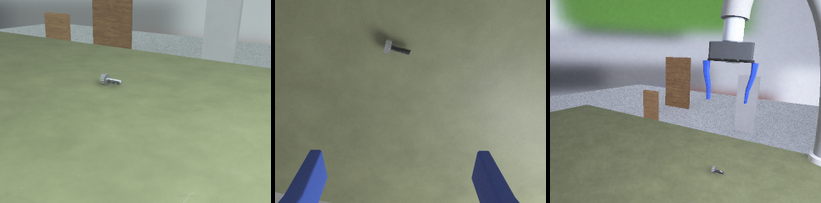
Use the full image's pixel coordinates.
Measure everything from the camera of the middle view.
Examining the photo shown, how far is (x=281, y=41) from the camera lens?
1.000 feet

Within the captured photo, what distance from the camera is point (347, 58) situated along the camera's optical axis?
31.8cm

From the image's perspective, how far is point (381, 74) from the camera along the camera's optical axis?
33.1 cm

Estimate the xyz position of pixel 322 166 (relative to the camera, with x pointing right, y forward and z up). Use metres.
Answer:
(-0.048, 0.126, -0.036)

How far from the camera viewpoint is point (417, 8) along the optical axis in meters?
0.287

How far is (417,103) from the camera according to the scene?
356mm

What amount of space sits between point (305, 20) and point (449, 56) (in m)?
0.197

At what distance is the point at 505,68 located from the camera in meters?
0.330

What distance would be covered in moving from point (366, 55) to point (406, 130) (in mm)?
141

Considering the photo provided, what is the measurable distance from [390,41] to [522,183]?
362 mm

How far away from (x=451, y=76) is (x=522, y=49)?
100mm

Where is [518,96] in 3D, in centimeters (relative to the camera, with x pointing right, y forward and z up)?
(16.1, 35.2, 0.8)

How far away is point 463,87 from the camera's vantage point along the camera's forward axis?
34.4 centimetres

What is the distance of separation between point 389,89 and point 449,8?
139 millimetres

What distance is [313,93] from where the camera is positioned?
34.5 centimetres

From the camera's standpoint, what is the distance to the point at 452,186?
1.473 ft

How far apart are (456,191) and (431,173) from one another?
7.0 cm

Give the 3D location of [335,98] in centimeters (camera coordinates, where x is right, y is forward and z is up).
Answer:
(-11.6, 34.9, 0.5)
